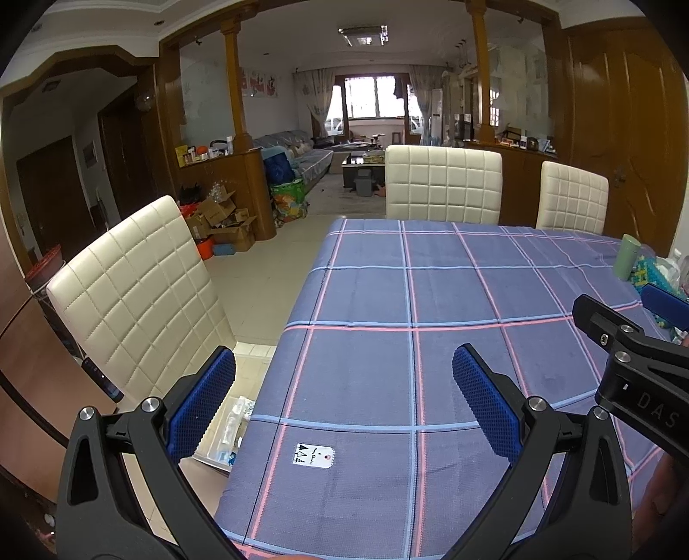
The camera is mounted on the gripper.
Estimate the distance that separates the spot at pixel (302, 259) and the cream quilted leather chair at (133, 293).
Answer: approximately 170.0 cm
Estimate the distance that separates the spot at pixel (287, 273) and the spot at pixel (201, 140).
Answer: approximately 167.4 cm
Estimate the distance that separates the spot at pixel (225, 306) and the spot at pixel (430, 306).
Answer: approximately 158.0 cm
Estimate the distance that separates the spot at pixel (545, 236) and the spot at pixel (294, 319).
Answer: approximately 73.2 cm
Identify the one closer to the camera: the spot at pixel (545, 236) or the cream quilted leather chair at (133, 293).
Answer: the cream quilted leather chair at (133, 293)
the depth at the spot at pixel (302, 259)?
Answer: approximately 210.8 cm
Find the distance between the spot at pixel (287, 273) and the camera.
Answer: approximately 196.1 cm
Checking: how far is the spot at pixel (294, 319) from my camera right now?
Answer: approximately 43.2 cm
